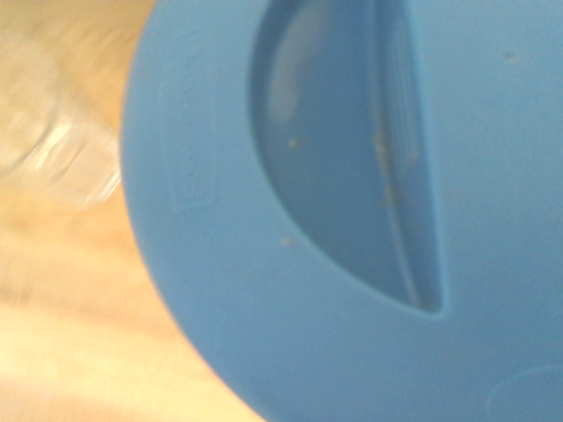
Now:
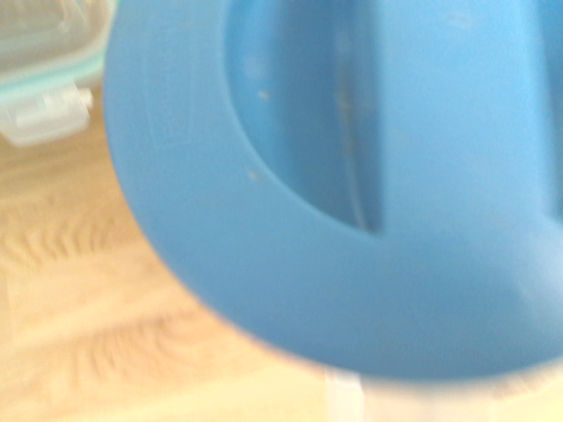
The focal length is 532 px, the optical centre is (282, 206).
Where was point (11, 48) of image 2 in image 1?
out of view
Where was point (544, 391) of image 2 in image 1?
out of view
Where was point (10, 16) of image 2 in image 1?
out of view
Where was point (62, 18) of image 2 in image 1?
out of view
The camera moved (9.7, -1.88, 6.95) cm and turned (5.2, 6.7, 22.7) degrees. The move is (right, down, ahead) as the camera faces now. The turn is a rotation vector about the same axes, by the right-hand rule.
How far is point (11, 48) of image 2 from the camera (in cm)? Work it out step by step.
In image 1: out of view, so can't triangulate
Depth ~ 30.5 cm
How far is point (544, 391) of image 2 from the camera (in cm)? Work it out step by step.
In image 1: out of view, so can't triangulate
Depth ~ 32.1 cm
